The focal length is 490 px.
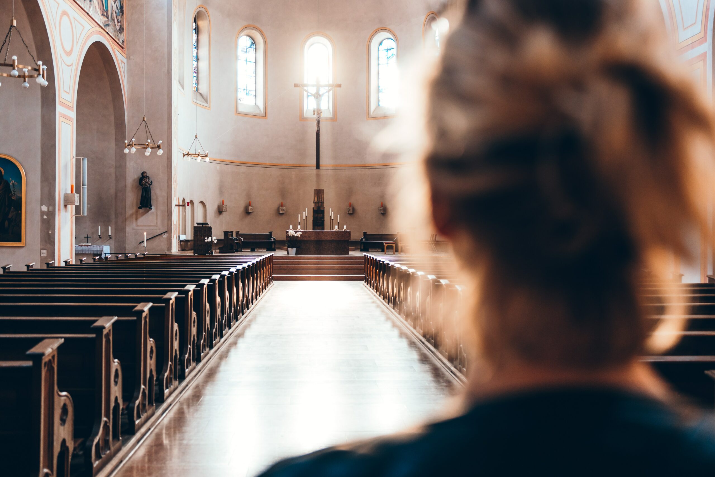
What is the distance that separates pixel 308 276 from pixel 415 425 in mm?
12902

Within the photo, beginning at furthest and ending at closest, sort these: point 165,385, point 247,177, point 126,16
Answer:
1. point 247,177
2. point 126,16
3. point 165,385

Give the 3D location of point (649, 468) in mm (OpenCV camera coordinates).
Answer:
(246, 194, 416)

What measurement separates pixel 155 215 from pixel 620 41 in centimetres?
1492

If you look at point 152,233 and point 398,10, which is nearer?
point 152,233

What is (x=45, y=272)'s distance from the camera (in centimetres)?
628

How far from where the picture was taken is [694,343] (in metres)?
2.73

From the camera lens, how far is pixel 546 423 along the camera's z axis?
1.43 ft

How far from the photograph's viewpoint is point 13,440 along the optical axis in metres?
2.25

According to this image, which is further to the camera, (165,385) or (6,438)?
(165,385)

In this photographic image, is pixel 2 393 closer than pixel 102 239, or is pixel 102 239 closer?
pixel 2 393

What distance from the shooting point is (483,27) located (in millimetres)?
497

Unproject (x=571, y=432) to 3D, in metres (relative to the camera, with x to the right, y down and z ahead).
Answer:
(0.19, 0.17, 0.43)

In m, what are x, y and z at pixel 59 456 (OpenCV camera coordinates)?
(-1.46, 1.06, 2.40)

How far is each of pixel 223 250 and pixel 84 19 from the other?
25.8ft

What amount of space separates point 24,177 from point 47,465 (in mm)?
9142

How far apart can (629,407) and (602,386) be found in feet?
0.12

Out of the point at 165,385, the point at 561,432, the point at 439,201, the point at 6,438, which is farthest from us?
the point at 165,385

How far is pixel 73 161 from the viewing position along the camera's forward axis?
10.3 metres

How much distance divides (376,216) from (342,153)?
3.03 m

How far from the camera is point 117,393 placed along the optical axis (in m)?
2.97

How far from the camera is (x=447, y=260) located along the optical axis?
0.85 metres

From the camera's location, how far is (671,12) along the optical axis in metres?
8.48
